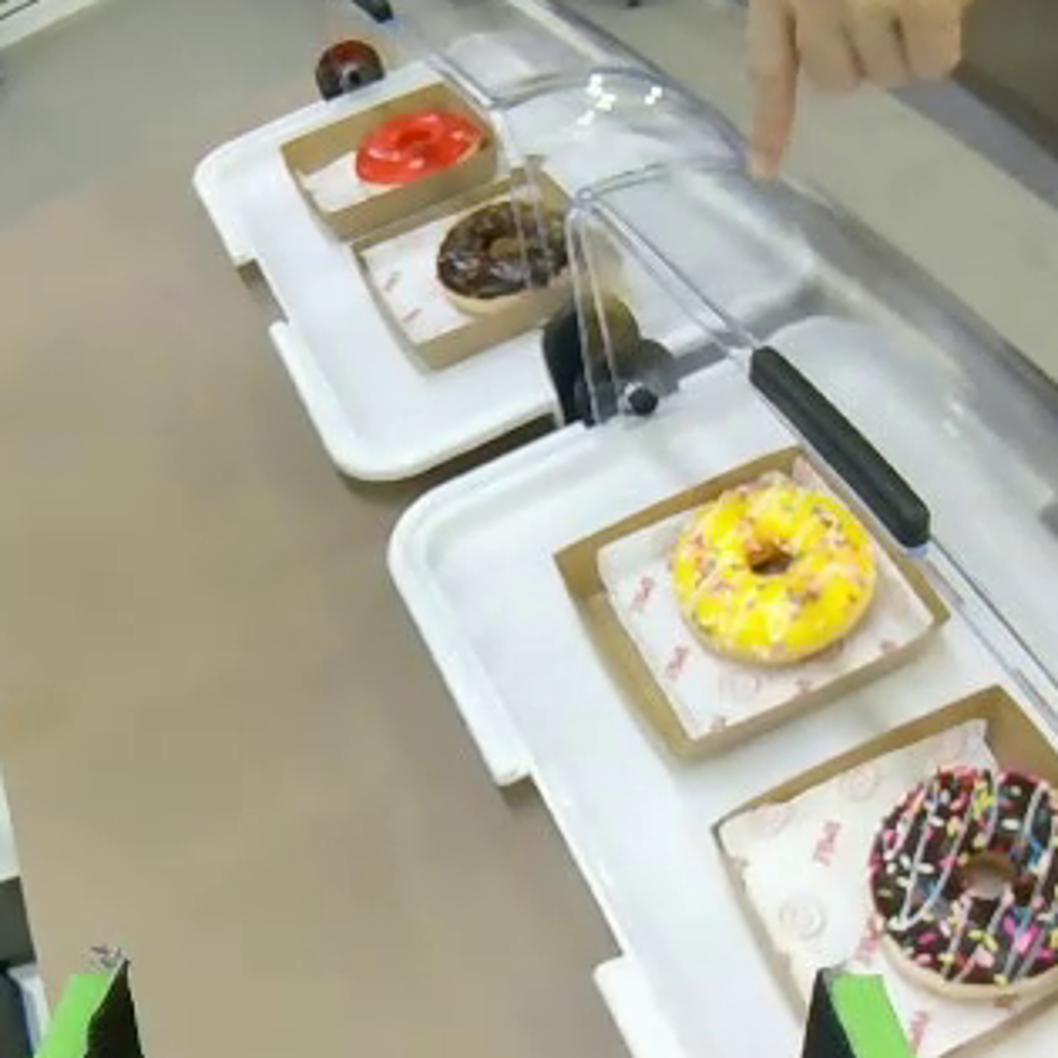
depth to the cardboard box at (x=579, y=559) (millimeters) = 581
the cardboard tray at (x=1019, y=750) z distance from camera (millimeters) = 460
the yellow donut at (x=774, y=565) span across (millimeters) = 94
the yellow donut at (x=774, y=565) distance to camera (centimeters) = 56
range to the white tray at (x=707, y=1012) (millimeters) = 462
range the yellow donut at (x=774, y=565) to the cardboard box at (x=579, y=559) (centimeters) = 9
